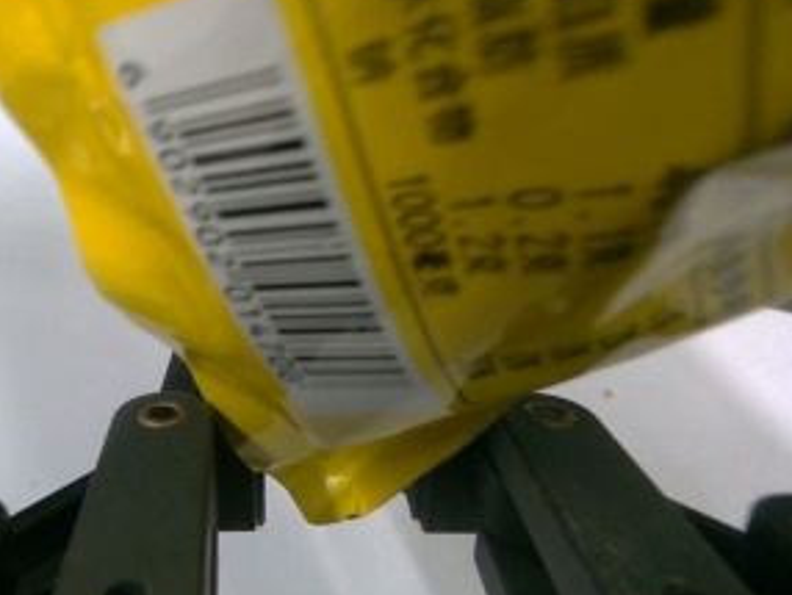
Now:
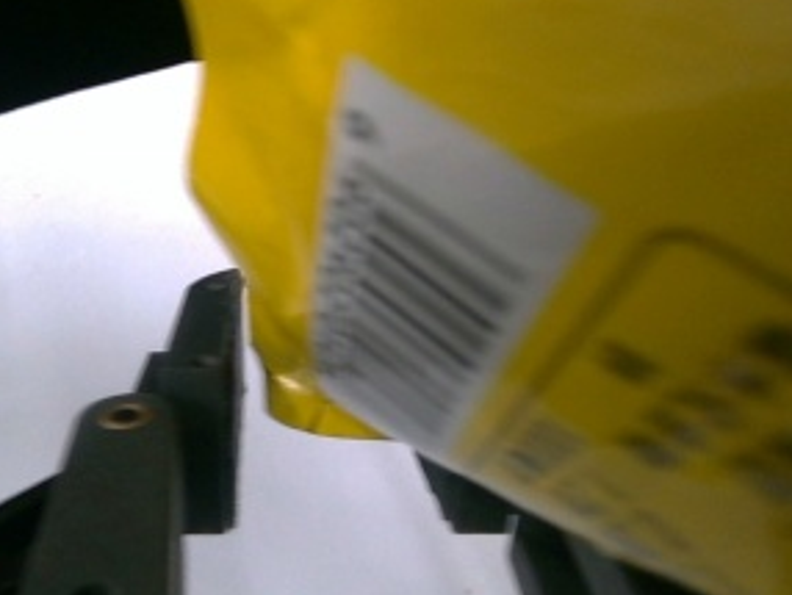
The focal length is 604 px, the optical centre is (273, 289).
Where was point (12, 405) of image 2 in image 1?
[25, 237]
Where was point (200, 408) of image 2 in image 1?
on the gripper
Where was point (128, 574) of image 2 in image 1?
on the gripper
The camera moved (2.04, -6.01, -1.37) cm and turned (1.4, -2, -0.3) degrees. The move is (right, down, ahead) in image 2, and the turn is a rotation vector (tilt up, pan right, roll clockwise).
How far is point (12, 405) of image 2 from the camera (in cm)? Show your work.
Same point in image 1: (25, 237)
Lens distortion: small
Without the rotation = (25, 237) rotated by (-1.4, 2, 0.3) degrees = (50, 251)
Parallax in y = 251 - 405 = -154 px
Pixels from centre = 251 - 289 = -38 px
Depth = (focal length * move down - pixels from centre * move ahead) / parallax = (604 * (-6.01) - (-38) * (-1.37)) / (-154) = (-3630.04 - 52.06) / (-154) = -3682.1 / (-154) = 23.9 cm
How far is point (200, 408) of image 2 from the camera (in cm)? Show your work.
Same point in image 1: it moves with the camera, so can't triangulate
Depth: about 8.1 cm
